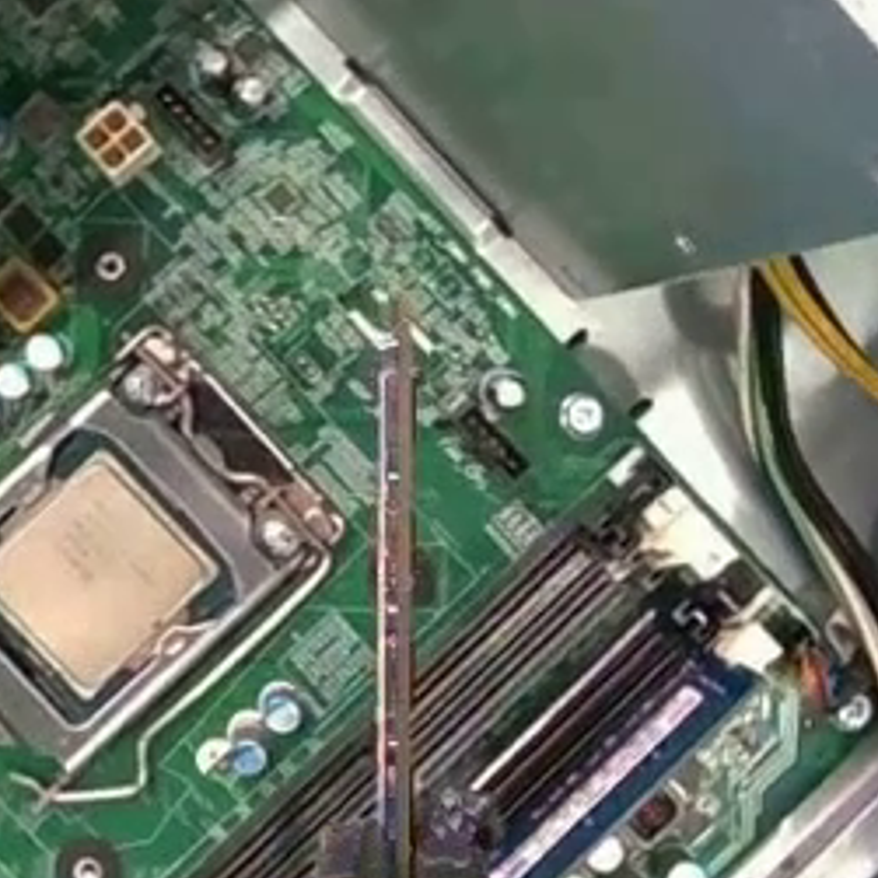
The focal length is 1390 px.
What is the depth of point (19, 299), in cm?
23.9
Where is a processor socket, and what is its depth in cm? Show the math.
Pixel: (152, 529)
Edge pixels: (12, 476), (200, 664)
Apparent size = √((200 − 12)² + (664 − 476)²) = 266 px
Actual size ≈ 4.6 cm
Depth = focal length × actual size ÷ apparent size = 1390 × 4.6 ÷ 266 = 24.0 cm
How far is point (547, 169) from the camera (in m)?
0.212
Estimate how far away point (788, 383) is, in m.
0.263
